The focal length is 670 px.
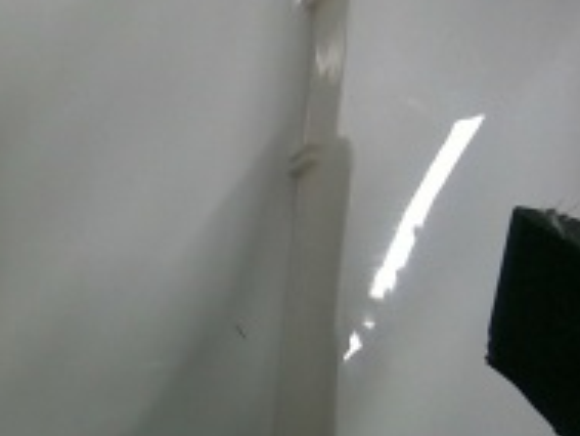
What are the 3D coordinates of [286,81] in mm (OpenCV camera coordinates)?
(-1, -32, 157)

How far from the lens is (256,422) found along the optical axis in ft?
0.48

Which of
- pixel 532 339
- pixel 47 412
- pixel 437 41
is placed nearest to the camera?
pixel 532 339

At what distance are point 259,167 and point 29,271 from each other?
56mm

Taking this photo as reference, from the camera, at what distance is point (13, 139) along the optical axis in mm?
138

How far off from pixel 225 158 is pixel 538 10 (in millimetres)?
87

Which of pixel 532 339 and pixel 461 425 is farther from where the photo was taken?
pixel 461 425

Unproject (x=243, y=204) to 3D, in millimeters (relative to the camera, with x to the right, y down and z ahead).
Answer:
(-11, -3, 152)

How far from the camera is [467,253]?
0.17 meters

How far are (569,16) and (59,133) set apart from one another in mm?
128

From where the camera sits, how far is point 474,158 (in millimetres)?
169

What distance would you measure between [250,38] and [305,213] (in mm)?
43

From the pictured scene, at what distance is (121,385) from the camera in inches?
5.51

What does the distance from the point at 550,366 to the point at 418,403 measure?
6.9 cm

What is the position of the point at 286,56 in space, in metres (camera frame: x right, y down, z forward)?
(-0.001, -0.038, 0.158)

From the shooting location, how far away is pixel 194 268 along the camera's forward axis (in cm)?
14.7

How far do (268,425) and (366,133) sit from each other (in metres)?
0.07

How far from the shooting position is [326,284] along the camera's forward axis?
0.15 metres

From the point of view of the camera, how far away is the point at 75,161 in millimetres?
142

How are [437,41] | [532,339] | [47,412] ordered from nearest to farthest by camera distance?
[532,339]
[47,412]
[437,41]

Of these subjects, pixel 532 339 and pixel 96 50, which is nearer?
pixel 532 339

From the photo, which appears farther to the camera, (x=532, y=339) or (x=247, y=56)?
(x=247, y=56)

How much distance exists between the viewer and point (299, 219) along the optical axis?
6.06 inches
